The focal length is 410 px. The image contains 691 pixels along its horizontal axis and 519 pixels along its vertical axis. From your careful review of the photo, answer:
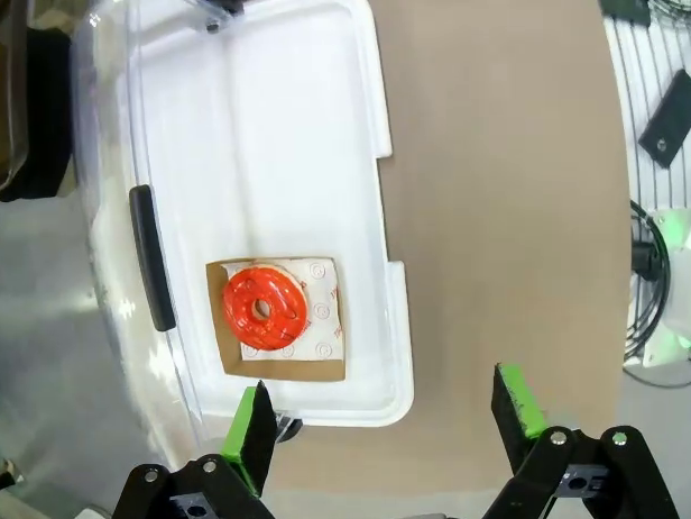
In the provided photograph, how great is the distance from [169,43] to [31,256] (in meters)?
1.86

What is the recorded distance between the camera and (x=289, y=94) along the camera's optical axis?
380 mm

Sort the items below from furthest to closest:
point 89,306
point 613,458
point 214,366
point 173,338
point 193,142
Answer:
1. point 89,306
2. point 214,366
3. point 193,142
4. point 173,338
5. point 613,458

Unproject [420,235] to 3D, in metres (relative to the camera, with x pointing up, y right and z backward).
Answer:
(0.024, 0.073, -0.396)

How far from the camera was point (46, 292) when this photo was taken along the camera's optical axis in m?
1.63

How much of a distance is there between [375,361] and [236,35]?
374 millimetres

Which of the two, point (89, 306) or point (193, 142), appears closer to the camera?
point (193, 142)

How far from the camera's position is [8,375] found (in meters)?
1.87

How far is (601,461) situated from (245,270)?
36.4cm

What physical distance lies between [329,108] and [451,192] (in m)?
0.14

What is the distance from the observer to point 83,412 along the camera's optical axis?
1750mm

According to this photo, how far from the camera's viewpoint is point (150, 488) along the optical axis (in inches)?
3.30

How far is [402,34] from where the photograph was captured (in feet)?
1.17

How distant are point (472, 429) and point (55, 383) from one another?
222.7 cm

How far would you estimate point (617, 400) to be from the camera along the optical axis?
39.0 centimetres

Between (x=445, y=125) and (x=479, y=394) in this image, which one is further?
(x=479, y=394)

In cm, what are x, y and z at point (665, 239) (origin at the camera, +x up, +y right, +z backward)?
(3.0, 45.2, -44.9)

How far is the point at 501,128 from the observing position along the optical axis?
35.9 centimetres

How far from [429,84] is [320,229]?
17.9 cm

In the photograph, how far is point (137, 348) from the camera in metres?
0.27

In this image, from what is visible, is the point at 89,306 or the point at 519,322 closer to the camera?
the point at 519,322

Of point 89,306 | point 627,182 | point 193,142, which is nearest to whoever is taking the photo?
point 627,182

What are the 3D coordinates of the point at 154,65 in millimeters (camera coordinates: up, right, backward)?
(223, -219, -396)
